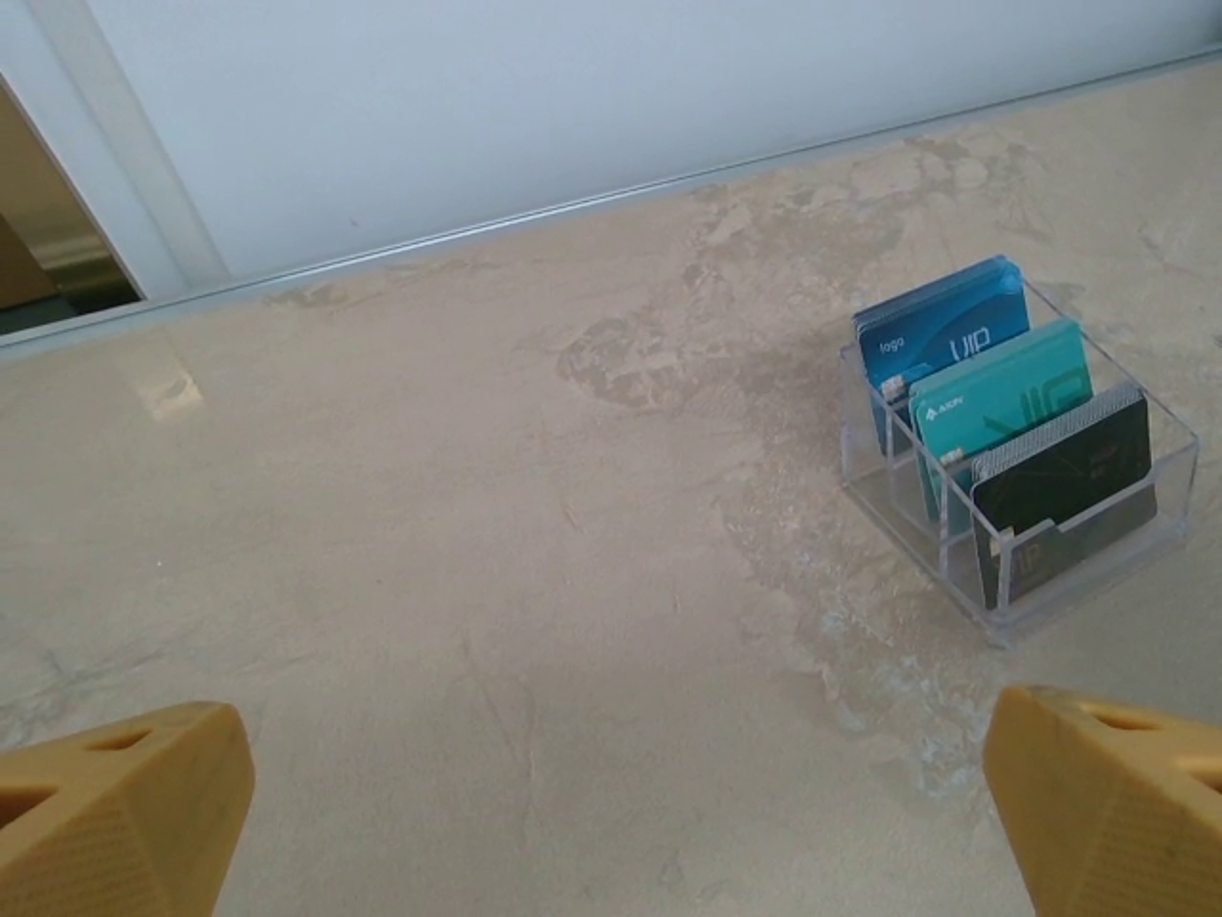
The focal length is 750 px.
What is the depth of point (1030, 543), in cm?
26.7
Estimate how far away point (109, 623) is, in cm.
32.2
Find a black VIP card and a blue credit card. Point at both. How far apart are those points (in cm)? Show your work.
Black VIP card: pixel (1089, 453), depth ~ 28.6 cm
Blue credit card: pixel (957, 316), depth ~ 31.1 cm
Gap across the image ~ 7.0 cm
Depth gap = 31.1 - 28.6 = 2.5 cm
Distance = sqrt(gap across the image**2 + depth gap**2) = sqrt(7.0**2 + 2.5**2) = 7.4 cm
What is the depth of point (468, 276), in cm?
47.5
